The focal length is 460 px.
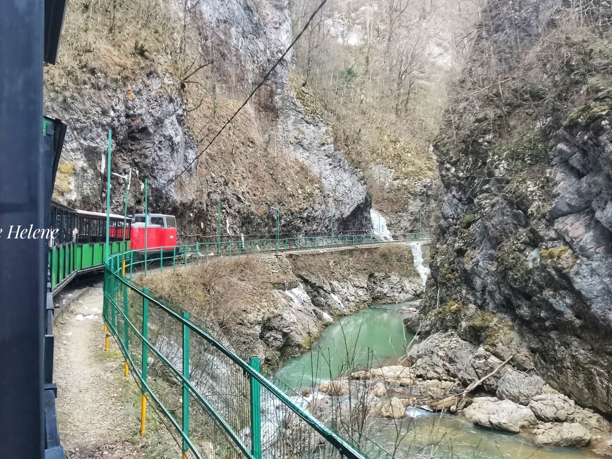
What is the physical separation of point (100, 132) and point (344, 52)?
193 feet

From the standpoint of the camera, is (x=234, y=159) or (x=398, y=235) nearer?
(x=234, y=159)

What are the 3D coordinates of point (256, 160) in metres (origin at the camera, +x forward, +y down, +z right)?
(39.01, -5.84, -4.20)

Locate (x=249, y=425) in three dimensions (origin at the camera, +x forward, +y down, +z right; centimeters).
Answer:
(311, 136, -39)

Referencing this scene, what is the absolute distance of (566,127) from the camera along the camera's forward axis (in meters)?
14.4

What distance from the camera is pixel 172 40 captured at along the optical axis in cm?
3395

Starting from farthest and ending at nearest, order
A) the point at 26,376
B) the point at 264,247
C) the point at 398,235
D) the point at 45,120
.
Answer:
the point at 398,235 > the point at 264,247 > the point at 45,120 > the point at 26,376

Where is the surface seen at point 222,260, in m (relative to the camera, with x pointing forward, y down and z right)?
(23.70, 1.65, -4.36)

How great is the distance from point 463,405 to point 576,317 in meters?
4.32

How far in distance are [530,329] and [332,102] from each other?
49.1 meters

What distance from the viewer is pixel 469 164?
20248 millimetres

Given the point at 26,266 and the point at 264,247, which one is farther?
the point at 264,247

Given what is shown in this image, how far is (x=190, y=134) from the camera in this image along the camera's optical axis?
106ft

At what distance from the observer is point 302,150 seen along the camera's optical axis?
146 ft

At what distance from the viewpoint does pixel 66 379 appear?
706cm

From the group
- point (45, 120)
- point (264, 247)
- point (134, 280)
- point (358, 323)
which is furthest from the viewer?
point (264, 247)

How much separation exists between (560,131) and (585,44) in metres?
2.80

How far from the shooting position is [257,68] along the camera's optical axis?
4398 centimetres

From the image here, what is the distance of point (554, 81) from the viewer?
16147 millimetres

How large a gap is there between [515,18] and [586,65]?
5778 millimetres

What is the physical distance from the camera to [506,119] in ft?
60.7

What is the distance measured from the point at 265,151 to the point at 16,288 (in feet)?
133

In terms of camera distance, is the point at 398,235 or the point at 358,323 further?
the point at 398,235
